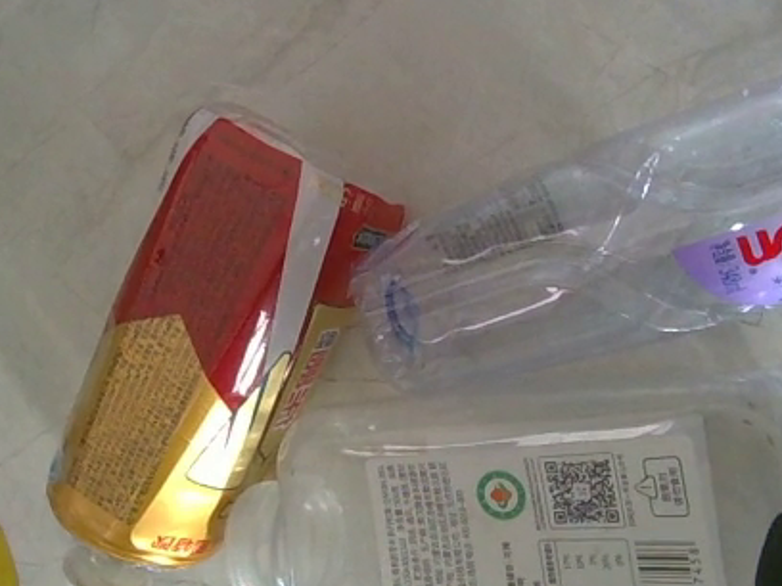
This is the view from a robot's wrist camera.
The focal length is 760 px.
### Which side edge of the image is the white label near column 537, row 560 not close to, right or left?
left

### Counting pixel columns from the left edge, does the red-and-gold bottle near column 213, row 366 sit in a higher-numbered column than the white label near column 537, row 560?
no

